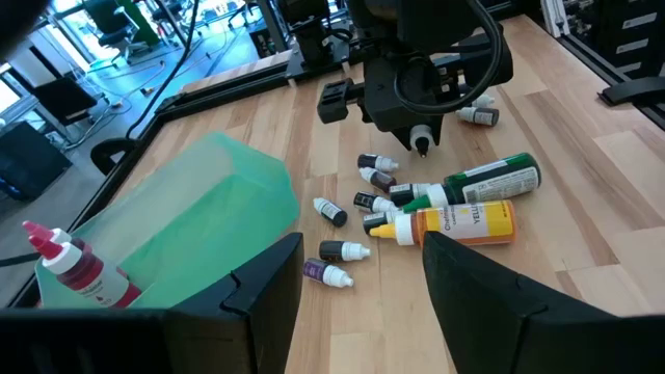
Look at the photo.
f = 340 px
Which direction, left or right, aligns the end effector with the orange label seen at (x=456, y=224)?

right

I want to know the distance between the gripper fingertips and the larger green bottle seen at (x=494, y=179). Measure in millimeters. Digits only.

225

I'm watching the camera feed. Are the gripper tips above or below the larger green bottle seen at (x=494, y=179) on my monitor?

below

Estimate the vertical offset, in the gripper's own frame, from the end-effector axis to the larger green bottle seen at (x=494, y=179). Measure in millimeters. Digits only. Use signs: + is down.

35

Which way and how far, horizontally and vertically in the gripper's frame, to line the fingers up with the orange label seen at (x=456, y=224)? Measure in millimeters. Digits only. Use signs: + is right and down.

88, 64

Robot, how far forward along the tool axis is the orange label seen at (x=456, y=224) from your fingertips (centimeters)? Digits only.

14.9

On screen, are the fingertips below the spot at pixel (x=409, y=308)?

no

